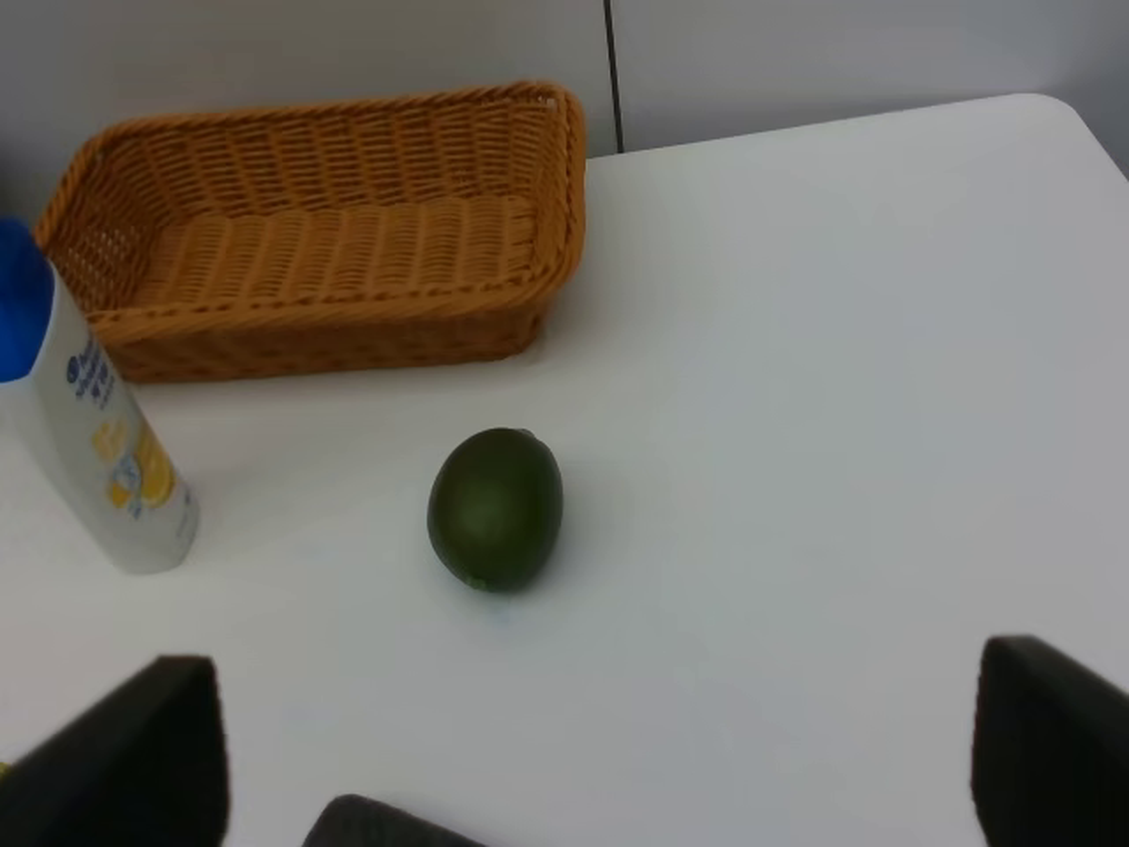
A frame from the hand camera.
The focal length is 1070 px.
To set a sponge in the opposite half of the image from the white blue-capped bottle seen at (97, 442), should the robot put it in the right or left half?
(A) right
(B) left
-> (A) right
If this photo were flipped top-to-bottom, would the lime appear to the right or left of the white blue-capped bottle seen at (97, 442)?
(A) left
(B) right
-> (B) right
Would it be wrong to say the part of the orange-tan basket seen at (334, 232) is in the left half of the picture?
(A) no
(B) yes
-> (A) no
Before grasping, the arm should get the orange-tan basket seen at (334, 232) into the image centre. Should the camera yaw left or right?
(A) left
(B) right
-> (A) left
